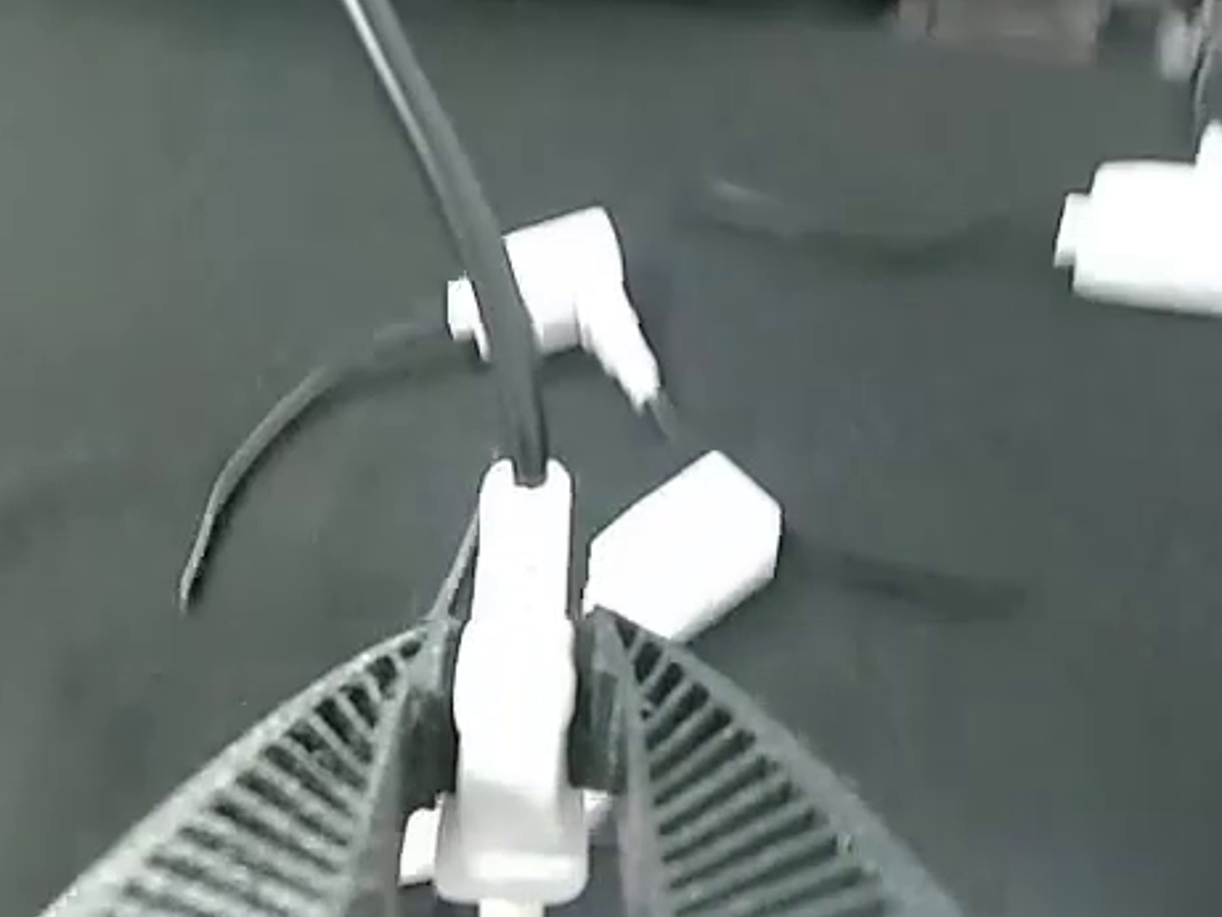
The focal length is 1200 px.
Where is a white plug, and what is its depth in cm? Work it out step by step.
Location: (682, 557)
Endpoints: (641, 502), (725, 611)
Apparent size = √((725 - 641)² + (611 - 502)²) = 138 px
Actual size ≈ 3.7 cm
Distance = focal length · actual size / apparent size = 1200 · 3.7 / 138 = 32.2 cm
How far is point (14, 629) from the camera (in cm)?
34.6
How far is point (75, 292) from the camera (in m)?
0.416
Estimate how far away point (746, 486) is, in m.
0.335
